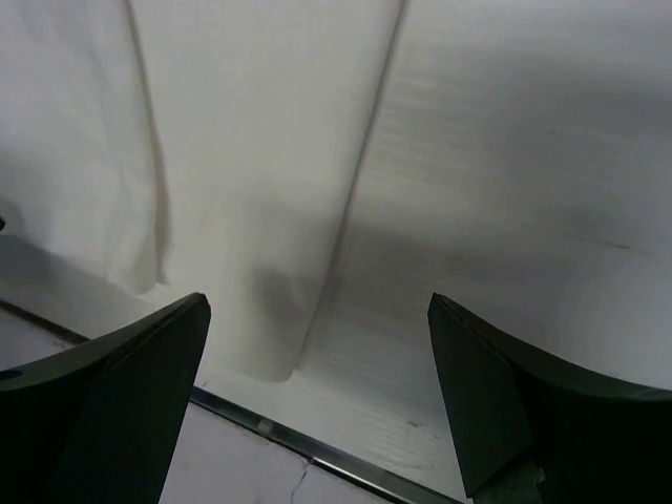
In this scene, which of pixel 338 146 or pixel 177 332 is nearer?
pixel 177 332

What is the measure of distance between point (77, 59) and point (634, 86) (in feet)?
0.65

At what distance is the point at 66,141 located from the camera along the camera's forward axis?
0.632ft

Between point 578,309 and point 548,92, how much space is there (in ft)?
0.23

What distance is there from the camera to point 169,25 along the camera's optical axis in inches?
5.67

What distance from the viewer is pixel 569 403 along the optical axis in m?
0.06

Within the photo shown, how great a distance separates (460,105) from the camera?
0.12m

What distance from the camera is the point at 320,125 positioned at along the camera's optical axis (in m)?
0.14

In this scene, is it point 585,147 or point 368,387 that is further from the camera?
point 368,387

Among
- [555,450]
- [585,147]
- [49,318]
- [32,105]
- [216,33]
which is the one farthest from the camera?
[49,318]

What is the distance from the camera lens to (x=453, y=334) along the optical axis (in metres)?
0.12

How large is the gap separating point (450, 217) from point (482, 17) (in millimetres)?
59

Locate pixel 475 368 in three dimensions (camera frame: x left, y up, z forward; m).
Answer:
(-0.035, -0.028, 0.103)

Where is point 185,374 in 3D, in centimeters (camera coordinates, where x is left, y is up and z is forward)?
(4.6, -3.5, 12.5)

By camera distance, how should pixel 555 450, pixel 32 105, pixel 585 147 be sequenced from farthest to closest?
pixel 32 105
pixel 585 147
pixel 555 450

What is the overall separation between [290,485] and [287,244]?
172mm

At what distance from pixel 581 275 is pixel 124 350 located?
0.434 feet

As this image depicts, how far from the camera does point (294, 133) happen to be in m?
0.14

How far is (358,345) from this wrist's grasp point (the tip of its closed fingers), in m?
0.04

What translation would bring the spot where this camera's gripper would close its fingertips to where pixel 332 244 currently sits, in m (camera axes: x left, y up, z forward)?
(-0.005, 0.022, 0.012)

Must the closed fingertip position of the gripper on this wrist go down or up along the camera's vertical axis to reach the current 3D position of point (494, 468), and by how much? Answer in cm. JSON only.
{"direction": "down", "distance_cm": 3.0}

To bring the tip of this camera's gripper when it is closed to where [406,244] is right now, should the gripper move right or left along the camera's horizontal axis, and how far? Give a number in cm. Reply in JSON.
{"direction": "right", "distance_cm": 3.2}

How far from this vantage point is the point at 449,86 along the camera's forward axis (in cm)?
11.9

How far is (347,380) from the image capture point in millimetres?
196

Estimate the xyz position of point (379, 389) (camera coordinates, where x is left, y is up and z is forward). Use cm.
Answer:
(-2.0, -6.0, 19.0)

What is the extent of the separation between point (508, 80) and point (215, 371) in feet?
0.67
